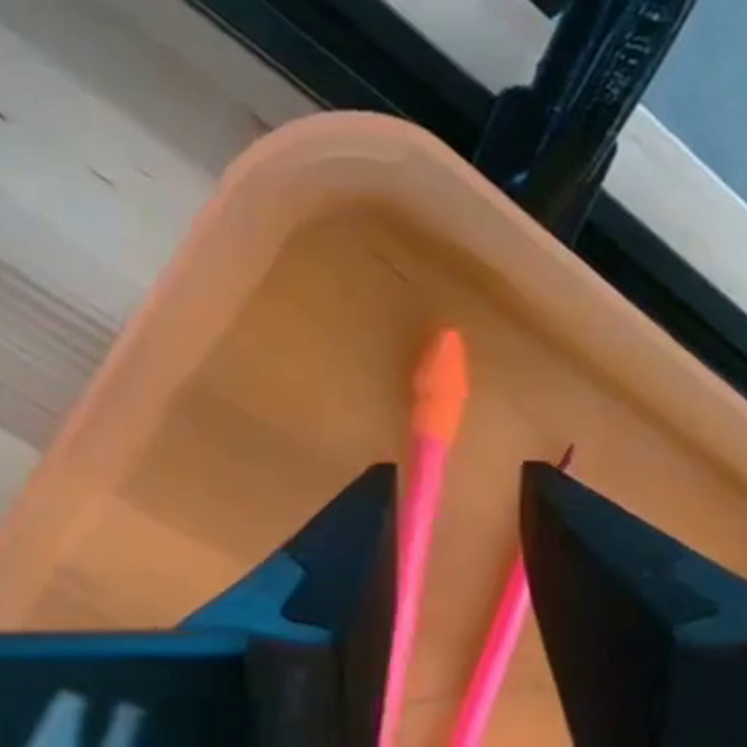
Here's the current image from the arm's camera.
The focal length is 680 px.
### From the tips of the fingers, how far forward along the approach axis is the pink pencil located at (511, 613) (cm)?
4 cm

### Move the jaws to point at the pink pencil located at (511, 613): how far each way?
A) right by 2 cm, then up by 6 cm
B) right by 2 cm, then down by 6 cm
B)

